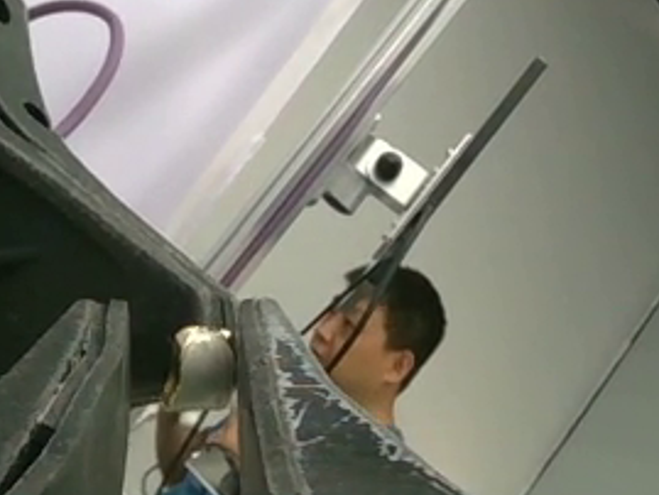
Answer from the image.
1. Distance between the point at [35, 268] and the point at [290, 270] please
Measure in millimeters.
2495 millimeters
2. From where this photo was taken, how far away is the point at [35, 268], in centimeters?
16.6 centimeters
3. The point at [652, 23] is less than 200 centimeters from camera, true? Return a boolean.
False
